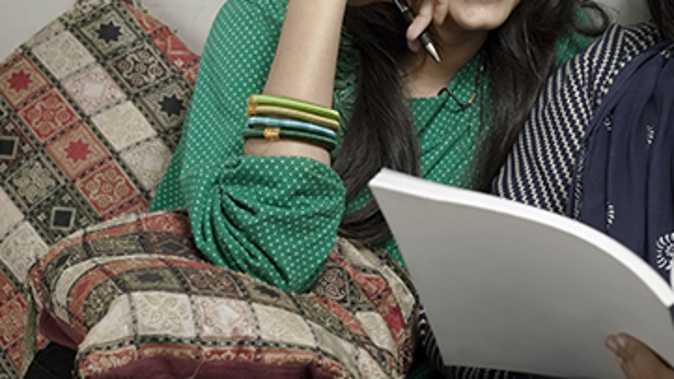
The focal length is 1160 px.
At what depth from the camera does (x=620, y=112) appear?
1.52 metres

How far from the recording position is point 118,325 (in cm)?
126

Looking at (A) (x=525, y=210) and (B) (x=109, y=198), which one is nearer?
(A) (x=525, y=210)

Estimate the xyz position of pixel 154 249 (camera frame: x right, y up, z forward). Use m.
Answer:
(-0.23, -0.07, 1.48)

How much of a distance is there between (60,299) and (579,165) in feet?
2.21

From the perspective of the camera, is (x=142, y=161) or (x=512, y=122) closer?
(x=512, y=122)

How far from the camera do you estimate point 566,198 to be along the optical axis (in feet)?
5.02

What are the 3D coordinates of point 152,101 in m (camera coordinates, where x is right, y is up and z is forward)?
(-0.30, 0.15, 1.96)

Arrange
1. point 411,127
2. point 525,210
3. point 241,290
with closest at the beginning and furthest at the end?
point 525,210 < point 241,290 < point 411,127

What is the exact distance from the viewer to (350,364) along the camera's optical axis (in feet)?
4.47

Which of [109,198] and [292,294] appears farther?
[109,198]

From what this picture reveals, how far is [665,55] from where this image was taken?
158 cm

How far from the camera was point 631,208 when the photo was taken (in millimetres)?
1439

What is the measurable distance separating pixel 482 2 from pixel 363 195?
319 millimetres

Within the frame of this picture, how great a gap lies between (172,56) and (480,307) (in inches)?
37.9

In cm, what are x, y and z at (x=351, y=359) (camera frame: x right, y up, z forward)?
(2, -20, 138)

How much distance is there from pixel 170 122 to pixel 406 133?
0.48m

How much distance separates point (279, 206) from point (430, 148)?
11.7 inches

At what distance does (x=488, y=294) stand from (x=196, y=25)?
1.12 meters

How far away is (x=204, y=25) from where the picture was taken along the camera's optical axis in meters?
2.14

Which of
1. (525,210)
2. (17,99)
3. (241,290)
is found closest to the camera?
(525,210)

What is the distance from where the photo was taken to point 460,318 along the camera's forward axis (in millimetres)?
1244

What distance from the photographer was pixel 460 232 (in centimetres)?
109
